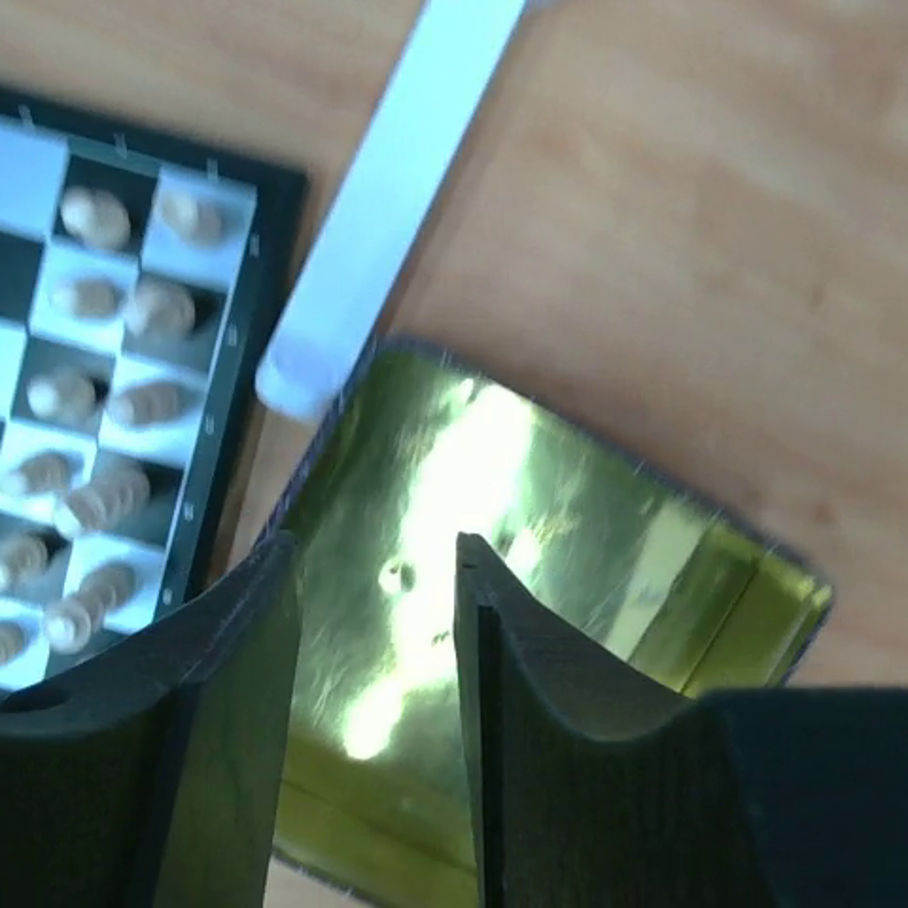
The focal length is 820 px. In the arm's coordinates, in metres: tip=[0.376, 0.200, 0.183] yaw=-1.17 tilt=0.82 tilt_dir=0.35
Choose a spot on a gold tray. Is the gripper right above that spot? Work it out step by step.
Gold tray: pixel (441, 458)
Going straight down, the gripper lands at: (374, 482)
Gap right in the image ≈ 0.025 m
Gap up in the image ≈ 0.009 m
Image right, in the arm's axes = (cos(yaw), sin(yaw)) = (cos(-1.17), sin(-1.17)) = (0.390, -0.921)
Image up, in the arm's axes = (-sin(yaw), cos(yaw)) = (0.921, 0.390)
Move = gap right × image right + gap up × image up = 0.025 × (0.390, -0.921) + 0.009 × (0.921, 0.390) = (0.018, -0.020) m
New position = tip + move = (0.376, 0.200) + (0.018, -0.020) = (0.394, 0.180) m
Length of the move = √(0.018² + (-0.020)²) = 0.027 m
Lined up (within 0.02 m)? 0.027 ≥ 0.02, so no
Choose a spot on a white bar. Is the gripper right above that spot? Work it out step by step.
White bar: pixel (468, 48)
Going straight down, the gripper lands at: (374, 482)
Gap right in the image ≈ 0.031 m
Gap up in the image ≈ 0.145 m
Image right, in the arm's axes = (cos(yaw), sin(yaw)) = (cos(-1.17), sin(-1.17)) = (0.390, -0.921)
Image up, in the arm's axes = (-sin(yaw), cos(yaw)) = (0.921, 0.390)
Move = gap right × image right + gap up × image up = 0.031 × (0.390, -0.921) + 0.145 × (0.921, 0.390) = (0.146, 0.028) m
New position = tip + move = (0.376, 0.200) + (0.146, 0.028) = (0.522, 0.228) m
Length of the move = √(0.146² + 0.028²) = 0.149 m
Lined up (within 0.02 m)? 0.149 ≥ 0.02, so no
